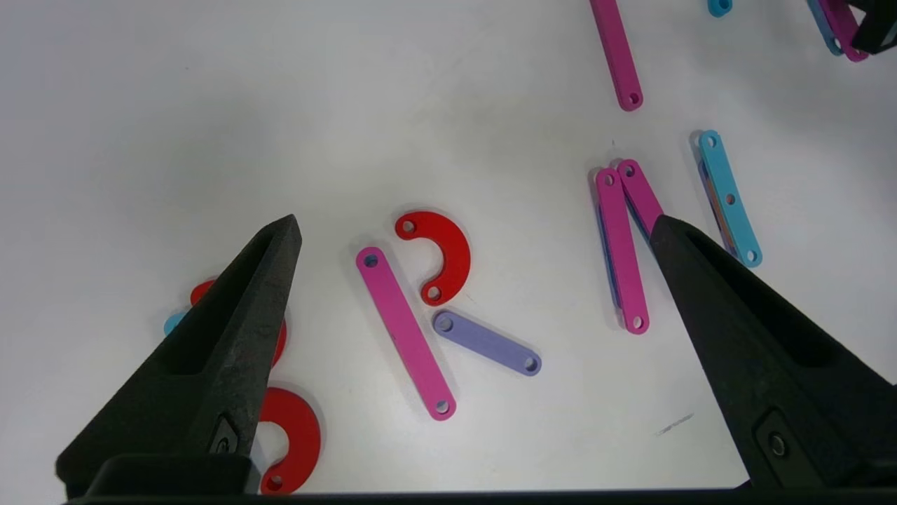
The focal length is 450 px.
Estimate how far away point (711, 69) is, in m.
0.387
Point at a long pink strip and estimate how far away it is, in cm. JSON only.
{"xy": [612, 200], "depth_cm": 34.7}
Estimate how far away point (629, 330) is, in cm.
34.7
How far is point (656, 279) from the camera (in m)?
0.365
